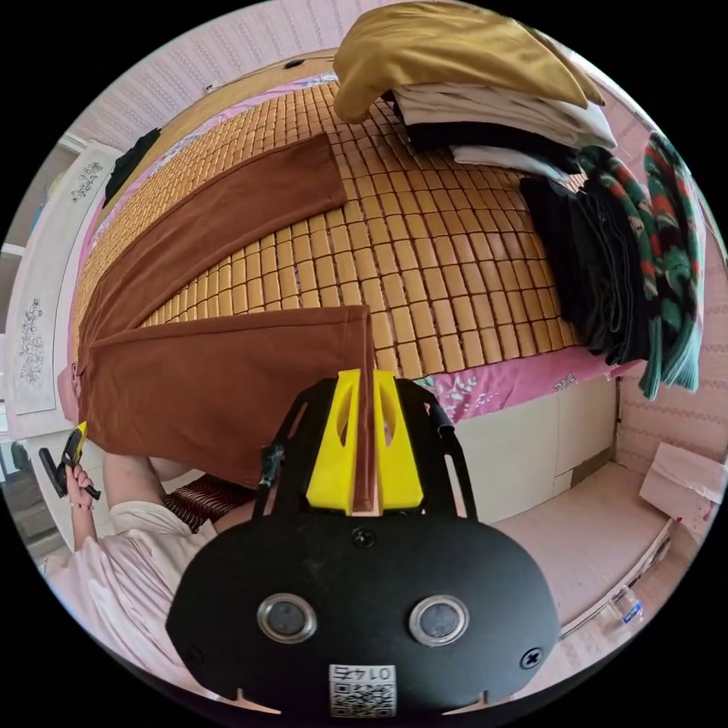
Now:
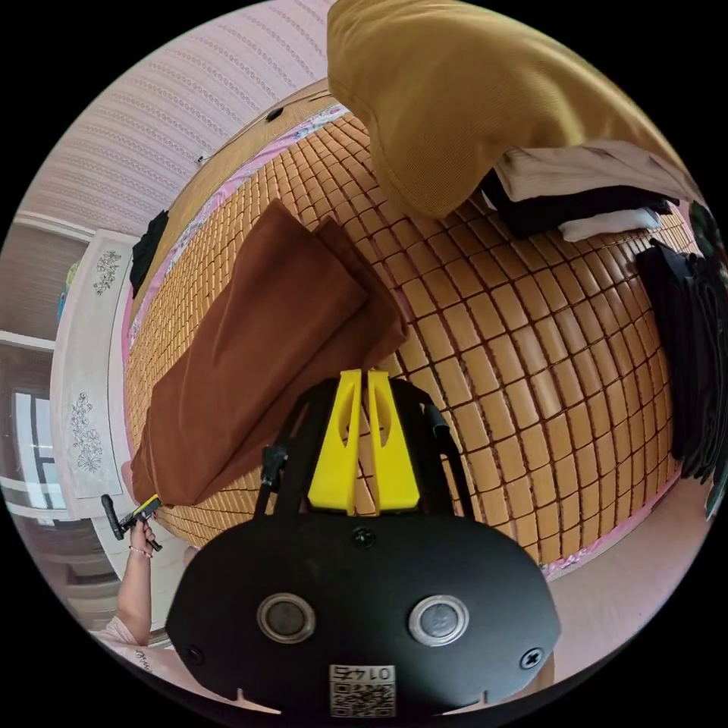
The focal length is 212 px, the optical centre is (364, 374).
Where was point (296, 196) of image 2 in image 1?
[288, 122]
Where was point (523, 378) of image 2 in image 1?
[410, 238]
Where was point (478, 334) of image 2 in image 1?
[382, 209]
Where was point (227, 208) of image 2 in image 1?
[227, 125]
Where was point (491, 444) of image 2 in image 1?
[379, 277]
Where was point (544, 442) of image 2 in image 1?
[425, 285]
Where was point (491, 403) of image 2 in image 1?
[382, 249]
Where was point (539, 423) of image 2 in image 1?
[421, 269]
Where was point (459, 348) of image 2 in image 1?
[366, 215]
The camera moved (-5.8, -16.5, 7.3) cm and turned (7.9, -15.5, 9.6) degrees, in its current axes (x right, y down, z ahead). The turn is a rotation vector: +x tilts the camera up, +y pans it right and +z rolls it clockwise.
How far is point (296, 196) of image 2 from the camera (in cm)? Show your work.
Match in image 1: (288, 122)
Lens distortion: too large to triangulate
Estimated depth ≈ 31.6 cm
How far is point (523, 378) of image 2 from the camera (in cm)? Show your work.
Match in image 1: (410, 238)
Lens distortion: too large to triangulate
Estimated depth ≈ 17.7 cm
